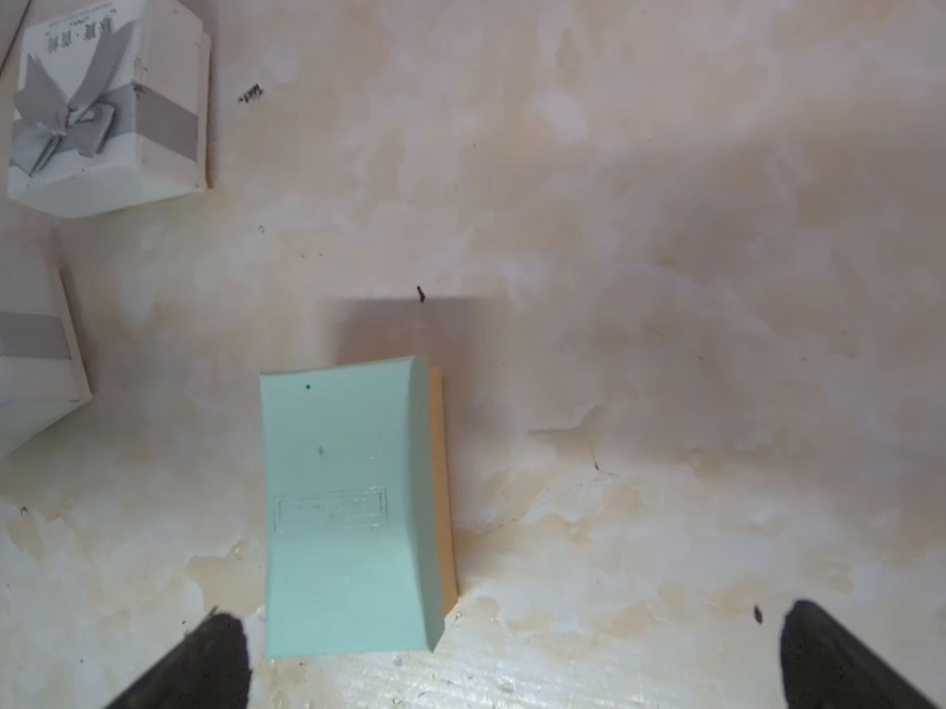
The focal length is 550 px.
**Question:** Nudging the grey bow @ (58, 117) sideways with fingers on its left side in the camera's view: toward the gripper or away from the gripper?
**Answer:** toward the gripper

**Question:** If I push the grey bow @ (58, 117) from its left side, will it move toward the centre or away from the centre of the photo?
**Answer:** toward the centre

